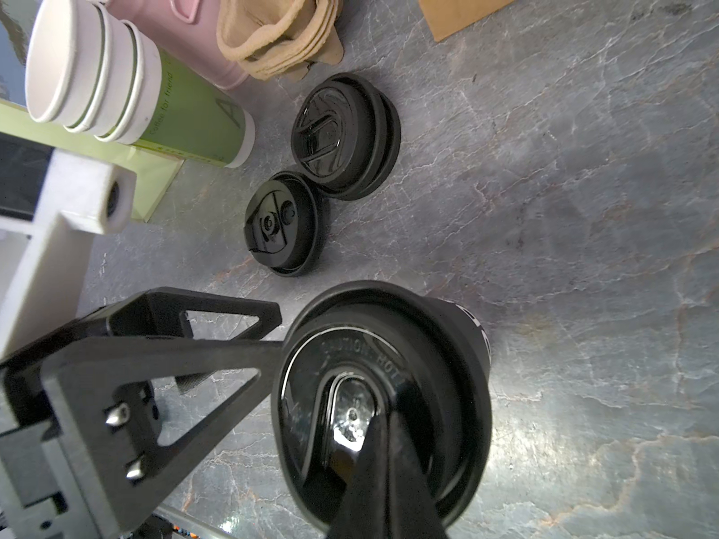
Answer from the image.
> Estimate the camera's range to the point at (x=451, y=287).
The point at (x=451, y=287) sits about 21.0 centimetres away.
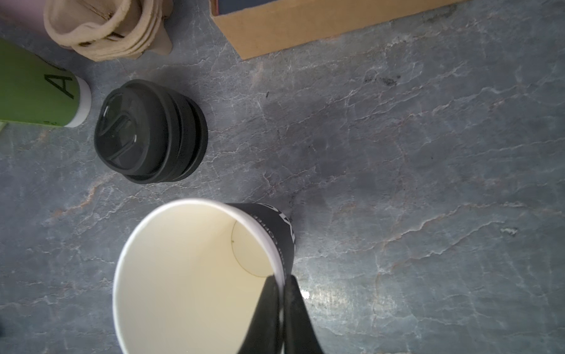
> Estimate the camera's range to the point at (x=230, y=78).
The point at (x=230, y=78) sits about 21.3 centimetres away.
